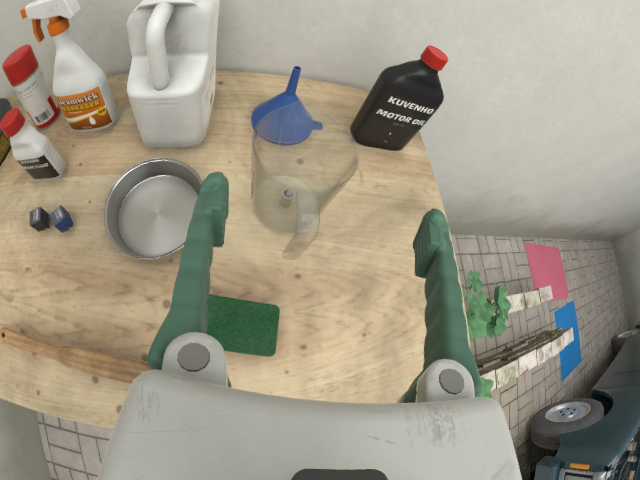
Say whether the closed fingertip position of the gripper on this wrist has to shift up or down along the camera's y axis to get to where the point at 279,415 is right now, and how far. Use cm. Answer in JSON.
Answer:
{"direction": "down", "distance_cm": 5.5}

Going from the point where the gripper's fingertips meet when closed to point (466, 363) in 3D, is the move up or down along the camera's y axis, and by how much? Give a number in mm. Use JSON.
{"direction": "down", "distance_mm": 62}

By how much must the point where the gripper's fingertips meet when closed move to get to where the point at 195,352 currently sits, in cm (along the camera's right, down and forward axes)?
(-3.8, 5.0, -11.0)

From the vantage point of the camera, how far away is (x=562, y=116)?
1.987ft

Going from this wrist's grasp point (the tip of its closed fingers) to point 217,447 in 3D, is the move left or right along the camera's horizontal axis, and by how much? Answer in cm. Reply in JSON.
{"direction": "left", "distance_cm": 2.4}

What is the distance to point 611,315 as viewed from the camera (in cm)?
236.4

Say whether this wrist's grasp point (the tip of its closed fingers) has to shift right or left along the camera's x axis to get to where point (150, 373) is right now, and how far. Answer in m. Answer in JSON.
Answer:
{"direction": "left", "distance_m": 0.043}

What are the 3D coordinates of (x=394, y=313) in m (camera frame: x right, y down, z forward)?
(0.115, 0.113, 0.405)

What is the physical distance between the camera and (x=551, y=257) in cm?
207.4

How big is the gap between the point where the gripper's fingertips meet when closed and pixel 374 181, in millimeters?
332

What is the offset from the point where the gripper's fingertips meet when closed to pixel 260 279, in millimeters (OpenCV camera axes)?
(-85, 73, 190)

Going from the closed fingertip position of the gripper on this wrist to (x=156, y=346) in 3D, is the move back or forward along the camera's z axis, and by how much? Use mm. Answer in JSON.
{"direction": "back", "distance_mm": 109}

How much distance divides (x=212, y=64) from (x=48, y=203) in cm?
35.4

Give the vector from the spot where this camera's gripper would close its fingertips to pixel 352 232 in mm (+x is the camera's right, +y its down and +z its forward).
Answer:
(47, 7, 257)

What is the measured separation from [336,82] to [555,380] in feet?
9.260

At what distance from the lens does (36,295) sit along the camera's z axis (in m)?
0.249

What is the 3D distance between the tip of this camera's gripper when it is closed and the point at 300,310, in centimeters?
22.5

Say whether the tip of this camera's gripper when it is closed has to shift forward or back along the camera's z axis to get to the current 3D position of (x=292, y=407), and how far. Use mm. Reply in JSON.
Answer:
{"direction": "back", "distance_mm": 124}

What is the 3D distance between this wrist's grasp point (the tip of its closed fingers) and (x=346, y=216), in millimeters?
267

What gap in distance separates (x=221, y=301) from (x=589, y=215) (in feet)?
9.199
